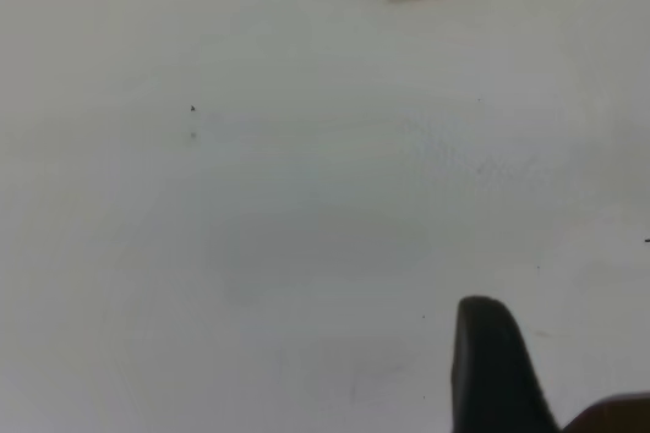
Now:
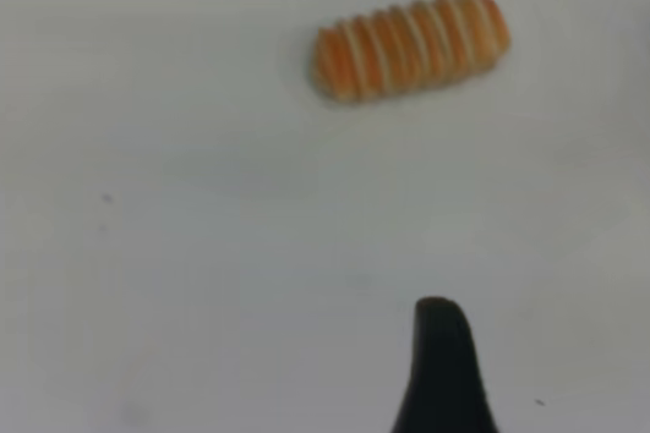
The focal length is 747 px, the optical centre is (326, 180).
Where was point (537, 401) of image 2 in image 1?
[647, 247]
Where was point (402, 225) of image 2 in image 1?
[483, 100]
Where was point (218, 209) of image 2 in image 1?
[300, 106]
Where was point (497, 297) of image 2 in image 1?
[591, 155]
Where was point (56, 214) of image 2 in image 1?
[151, 127]
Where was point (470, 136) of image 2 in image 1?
[541, 10]
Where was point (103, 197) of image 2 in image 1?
[191, 107]
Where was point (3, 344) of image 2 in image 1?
[116, 244]
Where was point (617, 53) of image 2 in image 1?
out of view
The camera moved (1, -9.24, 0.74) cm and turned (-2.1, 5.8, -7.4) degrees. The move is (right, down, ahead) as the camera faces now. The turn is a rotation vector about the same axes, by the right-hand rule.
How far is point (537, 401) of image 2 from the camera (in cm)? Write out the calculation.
Same point in image 1: (647, 247)
Lens distortion: small
Corrected for the turn = (647, 247) rotated by (2.1, -5.8, 7.4) degrees = (551, 252)
Disparity in y = 252 − 401 = -149 px
Pixels from centre = 252 − 180 = 72 px
Depth = (focal length × move down − pixels from centre × move ahead) ÷ disparity = (747 × (-9.24) − 72 × 0.74) ÷ (-149) = (-6902.28 − 53.28) ÷ (-149) = -6955.56 ÷ (-149) = 46.7 cm
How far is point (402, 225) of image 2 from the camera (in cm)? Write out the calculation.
Same point in image 1: (483, 100)
Lens distortion: small
Corrected for the turn = (483, 100) rotated by (2.1, -5.8, 7.4) degrees = (417, 90)
Disparity in y = 90 − 225 = -135 px
Pixels from centre = 90 − 180 = -90 px
Depth = (focal length × move down − pixels from centre × move ahead) ÷ disparity = (747 × (-9.24) − (-90) × 0.74) ÷ (-135) = (-6902.28 − (-66.6)) ÷ (-135) = -6835.68 ÷ (-135) = 50.6 cm
